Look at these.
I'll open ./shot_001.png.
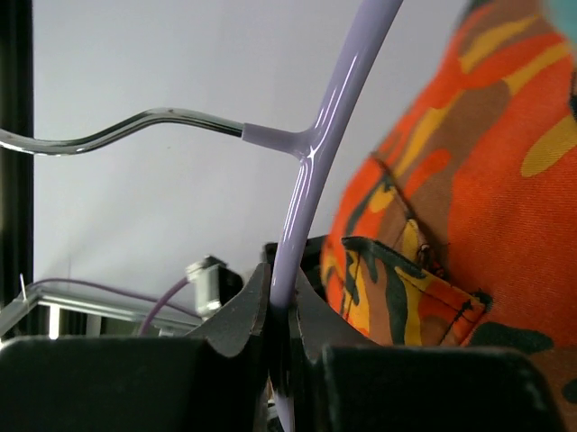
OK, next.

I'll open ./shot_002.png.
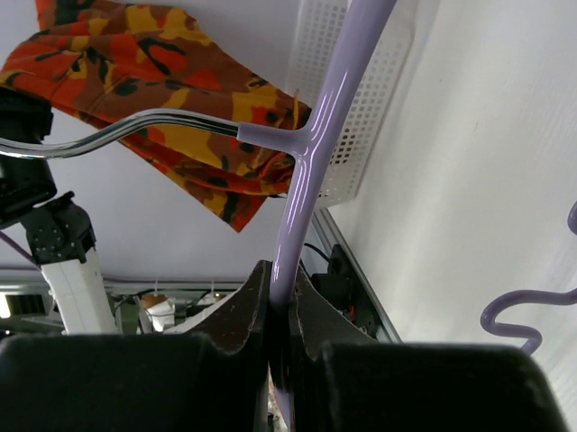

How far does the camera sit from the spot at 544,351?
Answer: 10.2 in.
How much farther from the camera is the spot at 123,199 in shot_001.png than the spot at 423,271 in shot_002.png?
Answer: 15.4 in.
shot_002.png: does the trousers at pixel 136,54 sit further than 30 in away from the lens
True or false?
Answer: False.
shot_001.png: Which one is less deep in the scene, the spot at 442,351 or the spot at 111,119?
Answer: The spot at 442,351.
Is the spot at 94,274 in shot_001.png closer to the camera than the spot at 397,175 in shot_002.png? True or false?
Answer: False.
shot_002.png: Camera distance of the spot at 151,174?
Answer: 29.8 in.
